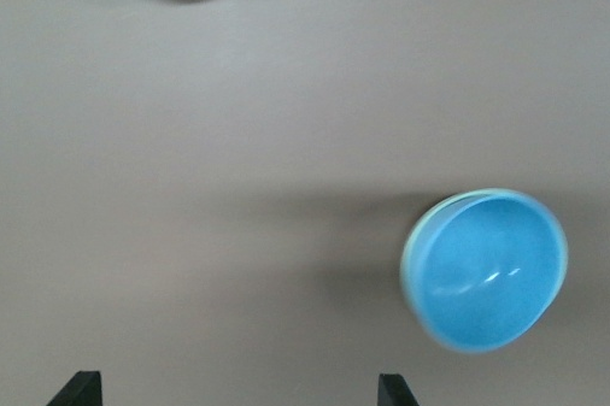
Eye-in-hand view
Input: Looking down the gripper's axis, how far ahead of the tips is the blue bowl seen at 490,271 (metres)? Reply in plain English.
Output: The axial distance from the jaws to the blue bowl seen at 490,271 is 0.270 m.
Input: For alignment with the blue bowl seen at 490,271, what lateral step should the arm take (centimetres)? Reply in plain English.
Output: Taken left-right from the claw, the blue bowl seen at 490,271 is located 21.4 cm right.
